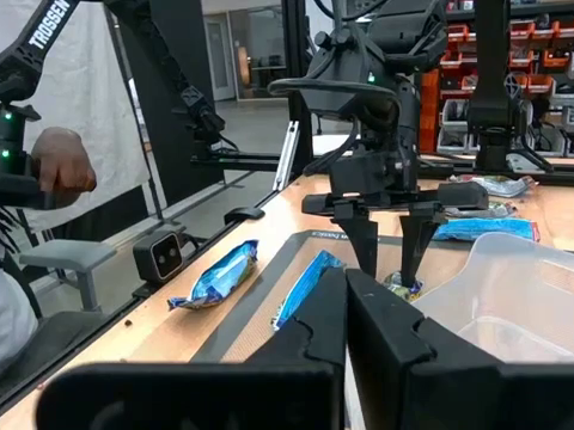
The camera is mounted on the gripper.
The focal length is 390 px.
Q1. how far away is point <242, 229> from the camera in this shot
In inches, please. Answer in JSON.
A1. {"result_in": 23}

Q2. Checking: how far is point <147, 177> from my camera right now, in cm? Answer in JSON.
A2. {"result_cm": 283}

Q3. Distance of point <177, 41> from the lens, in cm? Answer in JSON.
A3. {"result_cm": 304}

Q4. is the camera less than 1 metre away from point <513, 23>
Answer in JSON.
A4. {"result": false}

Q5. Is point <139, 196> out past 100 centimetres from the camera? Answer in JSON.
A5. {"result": true}

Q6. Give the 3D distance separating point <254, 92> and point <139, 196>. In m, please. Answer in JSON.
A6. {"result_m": 2.47}

